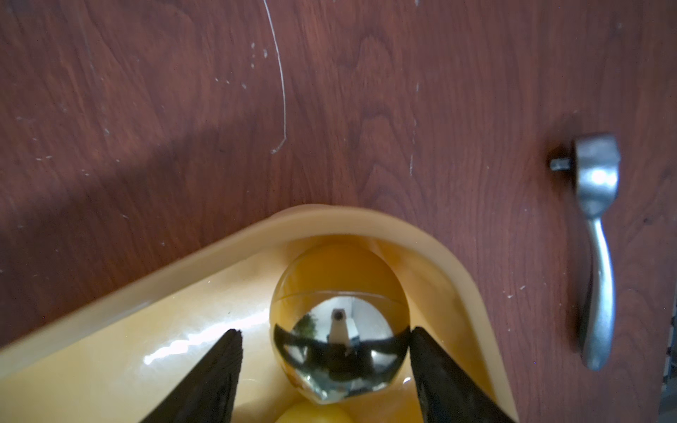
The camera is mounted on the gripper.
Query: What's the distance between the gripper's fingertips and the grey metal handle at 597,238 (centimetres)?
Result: 15.6 centimetres.
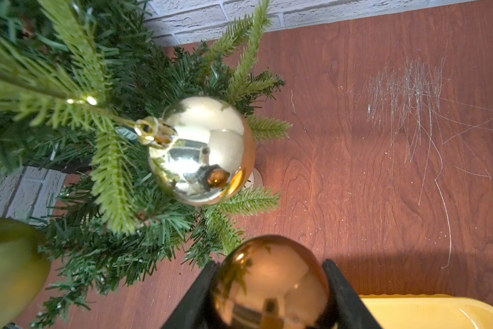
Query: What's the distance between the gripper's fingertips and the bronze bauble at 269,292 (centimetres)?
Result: 3.4 centimetres.
